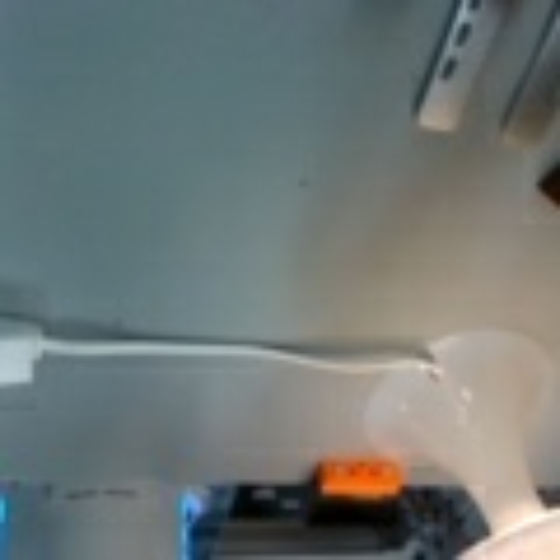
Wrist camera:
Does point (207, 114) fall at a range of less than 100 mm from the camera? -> no
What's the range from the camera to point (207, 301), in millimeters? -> 375 mm
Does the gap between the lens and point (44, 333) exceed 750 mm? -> no
